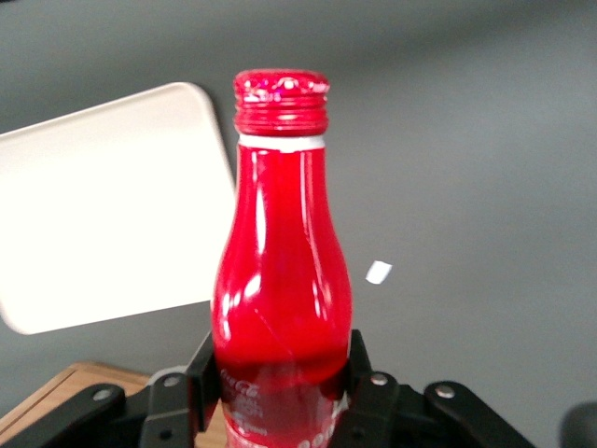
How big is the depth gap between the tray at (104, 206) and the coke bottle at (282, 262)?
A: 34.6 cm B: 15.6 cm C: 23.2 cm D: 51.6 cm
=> A
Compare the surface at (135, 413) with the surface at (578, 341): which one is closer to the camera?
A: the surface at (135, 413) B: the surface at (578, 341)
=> A
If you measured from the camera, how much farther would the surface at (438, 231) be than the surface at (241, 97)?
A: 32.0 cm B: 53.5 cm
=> A
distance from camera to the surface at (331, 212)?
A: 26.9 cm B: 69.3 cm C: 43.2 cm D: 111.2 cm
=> C
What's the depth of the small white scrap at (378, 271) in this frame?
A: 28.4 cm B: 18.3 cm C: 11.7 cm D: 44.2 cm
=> D
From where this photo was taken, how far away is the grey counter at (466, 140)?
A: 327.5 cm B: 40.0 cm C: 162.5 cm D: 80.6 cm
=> B
